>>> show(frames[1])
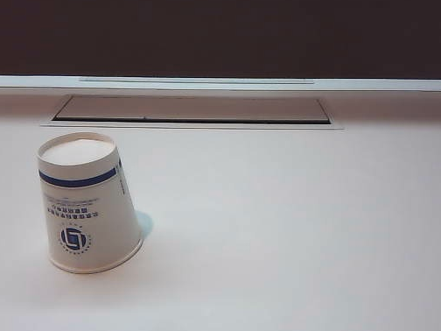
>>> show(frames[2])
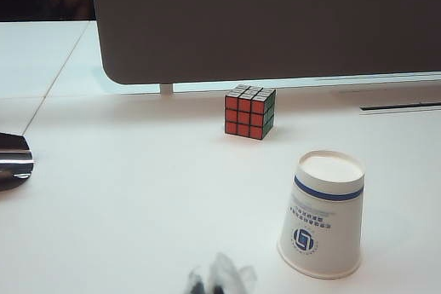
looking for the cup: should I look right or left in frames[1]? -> Left.
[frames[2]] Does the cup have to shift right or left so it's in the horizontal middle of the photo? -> Left.
